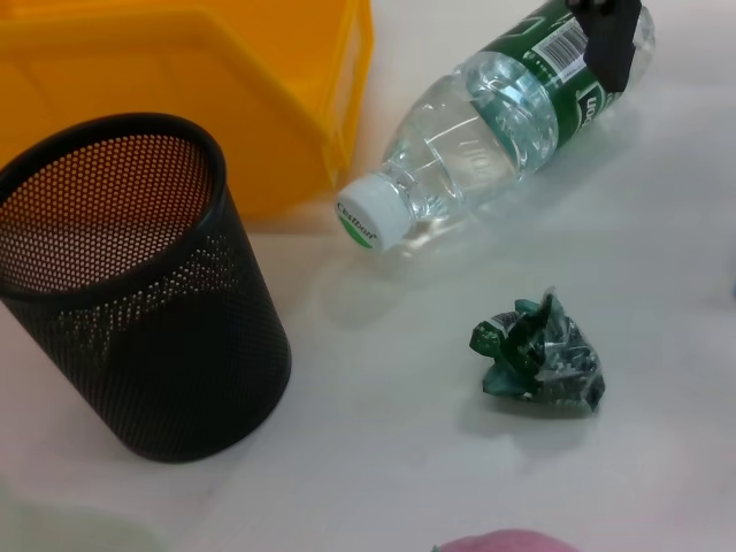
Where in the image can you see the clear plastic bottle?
(506, 116)

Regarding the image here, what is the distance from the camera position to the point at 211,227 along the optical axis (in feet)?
0.68

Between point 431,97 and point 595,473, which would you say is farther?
point 431,97

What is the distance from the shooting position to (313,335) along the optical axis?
0.975 ft

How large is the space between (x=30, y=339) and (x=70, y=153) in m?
0.12

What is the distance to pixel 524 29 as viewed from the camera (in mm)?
318

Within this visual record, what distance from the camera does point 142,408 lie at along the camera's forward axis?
24.1 cm

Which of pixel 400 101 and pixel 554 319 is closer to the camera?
pixel 554 319

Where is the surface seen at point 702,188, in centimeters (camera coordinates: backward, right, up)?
(-31.7, 15.3, 4.1)

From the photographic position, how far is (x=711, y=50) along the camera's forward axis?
38.1 centimetres

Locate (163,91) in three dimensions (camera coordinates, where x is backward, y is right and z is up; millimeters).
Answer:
(-284, -79, 76)

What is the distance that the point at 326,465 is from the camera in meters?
0.26

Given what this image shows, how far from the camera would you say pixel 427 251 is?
0.32m

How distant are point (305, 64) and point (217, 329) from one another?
0.715 ft

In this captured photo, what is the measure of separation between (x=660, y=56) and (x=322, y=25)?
0.603 feet

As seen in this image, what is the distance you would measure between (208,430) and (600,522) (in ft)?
0.46

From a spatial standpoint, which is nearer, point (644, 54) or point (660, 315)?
point (660, 315)

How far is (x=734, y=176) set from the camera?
319 mm
